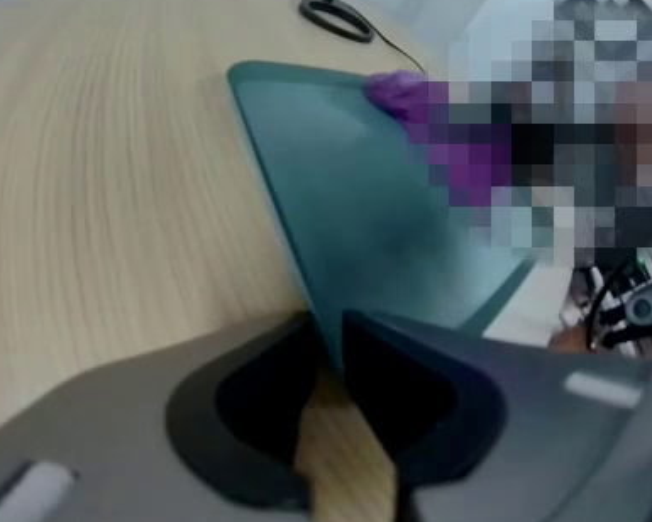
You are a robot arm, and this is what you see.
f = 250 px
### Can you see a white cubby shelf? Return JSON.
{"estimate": false}

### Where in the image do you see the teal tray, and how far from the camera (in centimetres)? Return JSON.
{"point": [353, 183], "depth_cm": 16}

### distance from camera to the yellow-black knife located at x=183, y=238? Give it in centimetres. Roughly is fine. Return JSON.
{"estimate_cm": null}

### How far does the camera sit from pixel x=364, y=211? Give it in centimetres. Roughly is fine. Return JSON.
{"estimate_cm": 16}

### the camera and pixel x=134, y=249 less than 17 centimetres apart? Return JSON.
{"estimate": true}

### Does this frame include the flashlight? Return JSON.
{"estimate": false}

